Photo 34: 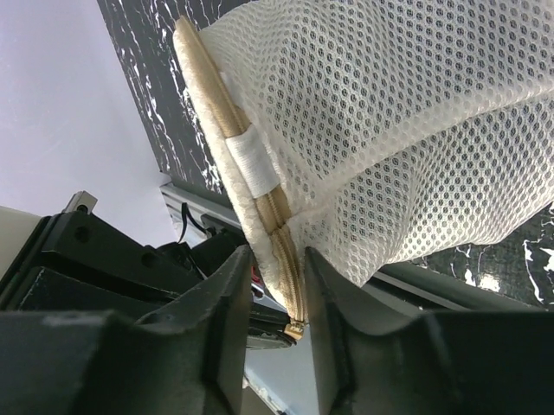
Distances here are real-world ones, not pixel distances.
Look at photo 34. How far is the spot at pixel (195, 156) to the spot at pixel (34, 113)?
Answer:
30.4 centimetres
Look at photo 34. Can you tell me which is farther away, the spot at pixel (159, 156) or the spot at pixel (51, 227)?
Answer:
the spot at pixel (159, 156)
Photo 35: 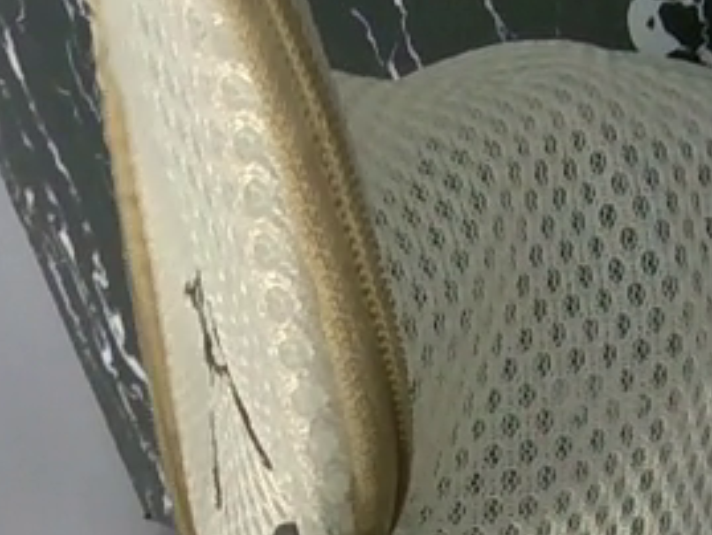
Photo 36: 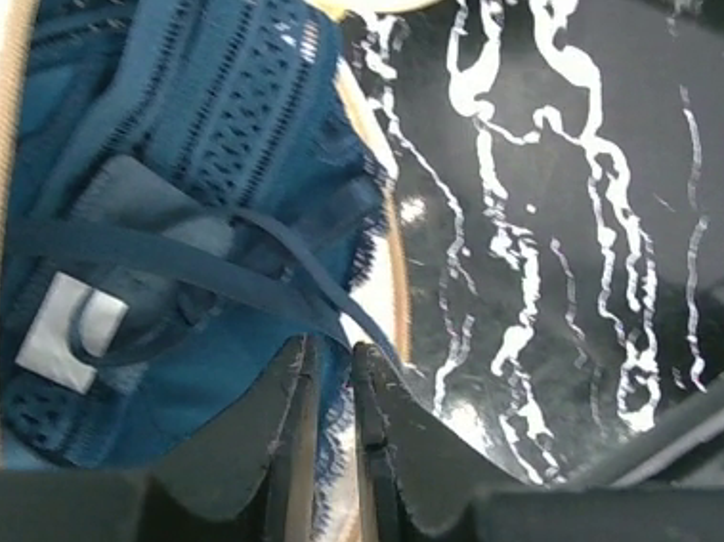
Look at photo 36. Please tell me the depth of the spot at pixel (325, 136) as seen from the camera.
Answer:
16.5 centimetres
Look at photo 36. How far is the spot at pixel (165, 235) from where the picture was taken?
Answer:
15.7 centimetres
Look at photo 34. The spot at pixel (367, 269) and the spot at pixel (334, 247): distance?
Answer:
1.9 centimetres
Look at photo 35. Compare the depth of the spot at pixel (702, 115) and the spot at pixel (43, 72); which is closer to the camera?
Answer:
the spot at pixel (702, 115)
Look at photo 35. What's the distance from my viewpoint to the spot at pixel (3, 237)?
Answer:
69.2 centimetres
